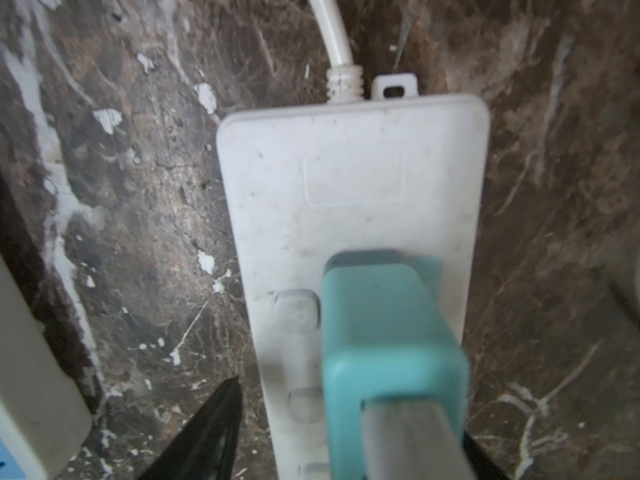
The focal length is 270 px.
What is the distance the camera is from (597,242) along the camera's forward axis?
115 millimetres

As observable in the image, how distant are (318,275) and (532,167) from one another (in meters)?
0.094

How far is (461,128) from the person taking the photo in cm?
7.1

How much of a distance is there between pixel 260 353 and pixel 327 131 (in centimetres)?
7.5

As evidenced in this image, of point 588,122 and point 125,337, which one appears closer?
point 588,122

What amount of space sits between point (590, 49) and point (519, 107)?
0.027 meters

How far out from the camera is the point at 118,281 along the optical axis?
0.126 m

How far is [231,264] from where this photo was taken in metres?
0.122

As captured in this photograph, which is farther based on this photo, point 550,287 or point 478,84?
point 550,287

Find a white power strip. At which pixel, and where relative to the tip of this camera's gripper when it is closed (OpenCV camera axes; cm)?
(349,178), offset (0.9, -6.6, -1.9)

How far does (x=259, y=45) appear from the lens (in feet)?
0.305

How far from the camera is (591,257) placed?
0.118m

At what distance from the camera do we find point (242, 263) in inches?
3.37

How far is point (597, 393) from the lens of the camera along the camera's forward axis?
5.69 inches

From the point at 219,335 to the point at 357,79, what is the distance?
122 millimetres

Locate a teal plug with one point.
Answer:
[387,332]

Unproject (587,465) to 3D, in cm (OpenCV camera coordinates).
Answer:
(16.4, 12.9, 16.4)

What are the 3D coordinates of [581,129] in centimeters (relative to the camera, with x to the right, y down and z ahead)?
(9.9, -3.9, 10.0)

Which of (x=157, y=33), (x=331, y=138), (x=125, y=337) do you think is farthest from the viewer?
(x=125, y=337)
